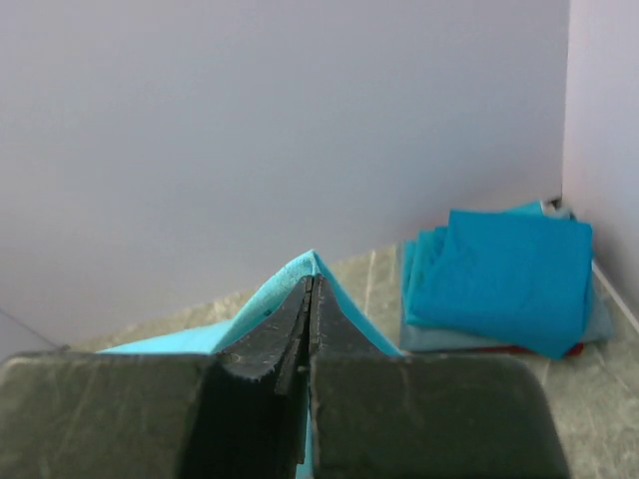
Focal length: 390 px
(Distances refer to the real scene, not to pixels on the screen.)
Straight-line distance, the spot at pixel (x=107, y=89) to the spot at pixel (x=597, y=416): 0.769 meters.
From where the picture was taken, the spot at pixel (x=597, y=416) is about 0.473 meters away.
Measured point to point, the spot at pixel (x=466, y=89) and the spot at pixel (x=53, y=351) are 1.087 meters apart.
